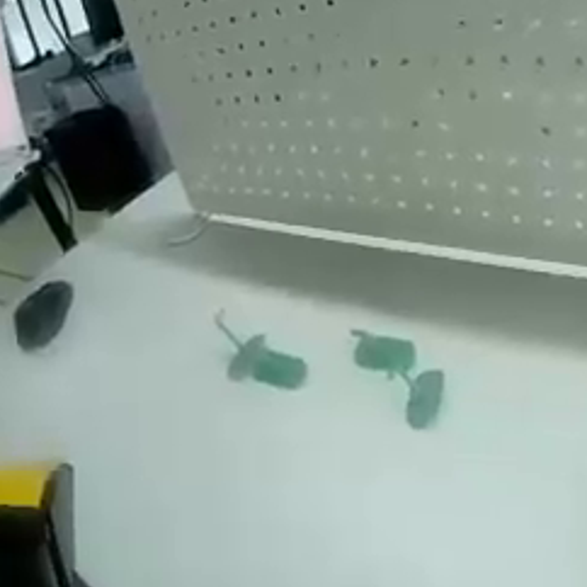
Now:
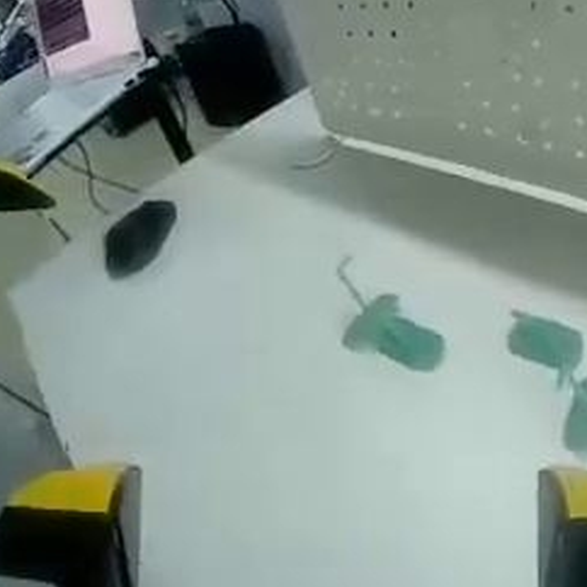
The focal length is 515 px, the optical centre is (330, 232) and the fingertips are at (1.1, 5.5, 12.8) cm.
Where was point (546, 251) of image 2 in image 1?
[387, 286]
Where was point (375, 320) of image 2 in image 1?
[250, 356]
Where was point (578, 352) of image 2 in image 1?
[411, 357]
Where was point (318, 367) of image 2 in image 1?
[206, 399]
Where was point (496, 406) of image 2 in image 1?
[348, 409]
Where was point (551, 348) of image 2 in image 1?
[390, 357]
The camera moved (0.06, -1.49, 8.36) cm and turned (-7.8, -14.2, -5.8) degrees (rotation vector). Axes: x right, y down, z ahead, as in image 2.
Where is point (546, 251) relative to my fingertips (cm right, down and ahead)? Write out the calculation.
Same point in image 1: (387, 286)
Lens distortion: too large to triangulate
Depth ≈ 33.1 cm
Right of the camera ≈ 14.8 cm
Down from the camera ≈ 1.3 cm
From the fingertips = (right, down, depth) - fingertips = (14.8, 1.3, 33.1) - (1.1, 5.5, 12.8) = (13.7, -4.2, 20.3) cm
Between the fingers? no
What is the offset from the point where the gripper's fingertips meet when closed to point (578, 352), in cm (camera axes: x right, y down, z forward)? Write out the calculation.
Same point in image 1: (411, 357)
Lens distortion: too large to triangulate
Depth ≈ 25.4 cm
Right of the camera ≈ 13.6 cm
Down from the camera ≈ 6.6 cm
From the fingertips = (right, down, depth) - fingertips = (13.6, 6.6, 25.4) - (1.1, 5.5, 12.8) = (12.5, 1.1, 12.6) cm
Between the fingers? no
